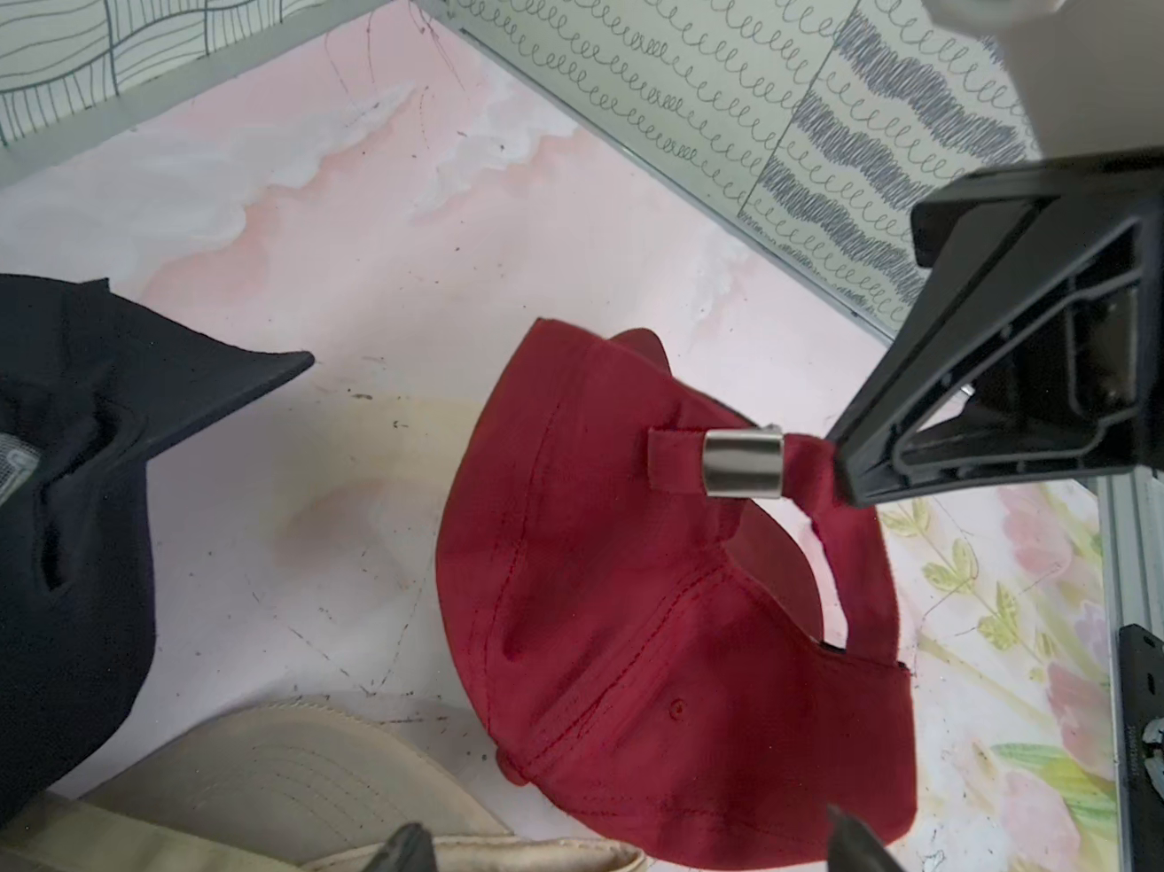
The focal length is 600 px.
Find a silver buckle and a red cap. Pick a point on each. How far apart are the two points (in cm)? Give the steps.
Silver buckle: at (739, 452), depth ≈ 15.3 cm
Red cap: at (662, 692), depth ≈ 22.2 cm
Difference in the image plane ≈ 7.8 cm
Depth difference = 22.2 − 15.3 = 6.9 cm
Total distance = √(difference in the image plane² + depth difference²) = √(7.8² + 6.9²) = 10.4 cm
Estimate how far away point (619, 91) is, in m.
0.551
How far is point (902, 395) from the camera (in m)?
0.143
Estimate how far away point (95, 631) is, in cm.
18.9
